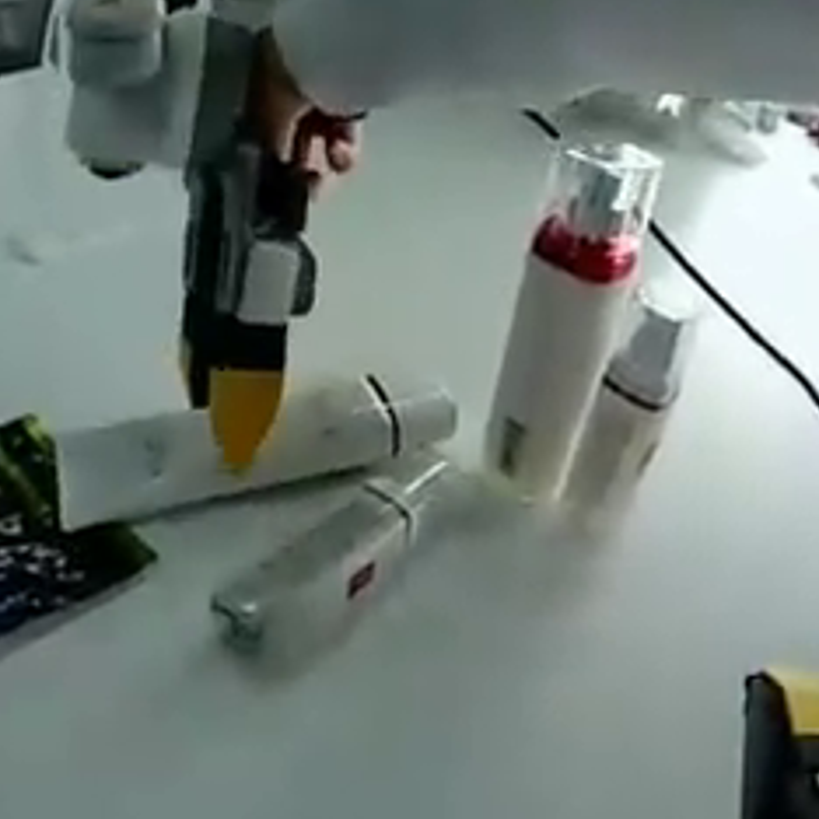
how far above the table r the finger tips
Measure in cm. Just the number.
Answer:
12.8
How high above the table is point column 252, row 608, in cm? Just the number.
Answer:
2.1
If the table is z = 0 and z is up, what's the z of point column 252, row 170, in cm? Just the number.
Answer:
14.0
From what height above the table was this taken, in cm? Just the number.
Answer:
23.8
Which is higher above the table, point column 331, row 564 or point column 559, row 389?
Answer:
point column 559, row 389
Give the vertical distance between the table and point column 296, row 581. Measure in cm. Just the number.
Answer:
2.3
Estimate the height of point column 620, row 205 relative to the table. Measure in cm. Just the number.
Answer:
14.7
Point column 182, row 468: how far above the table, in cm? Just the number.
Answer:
1.5
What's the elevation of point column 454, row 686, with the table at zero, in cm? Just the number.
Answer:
0.0
